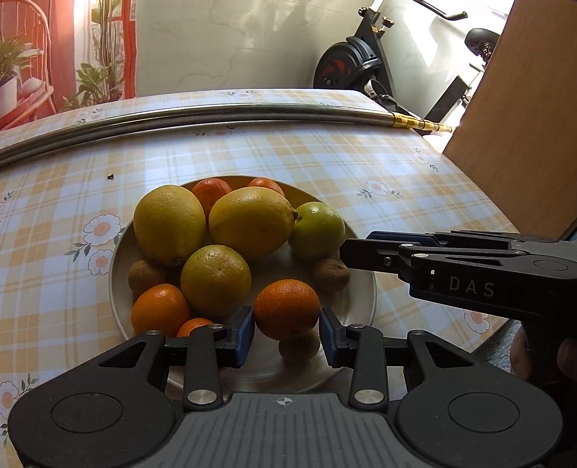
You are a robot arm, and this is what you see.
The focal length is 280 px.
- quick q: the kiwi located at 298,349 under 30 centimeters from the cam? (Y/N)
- Y.
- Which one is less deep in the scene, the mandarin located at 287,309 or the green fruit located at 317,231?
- It looks like the mandarin is nearer.
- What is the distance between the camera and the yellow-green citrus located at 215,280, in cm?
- Looks like 15.9 centimeters.
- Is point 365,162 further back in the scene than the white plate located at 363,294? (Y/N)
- Y.
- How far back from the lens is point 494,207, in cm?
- Around 39.7 centimeters.
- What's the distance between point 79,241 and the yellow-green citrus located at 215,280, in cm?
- 15.4 centimeters or so.
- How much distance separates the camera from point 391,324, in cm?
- Somewhere near 21.3 centimeters.
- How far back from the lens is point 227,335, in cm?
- The camera is 10.5 centimeters from point 227,335.
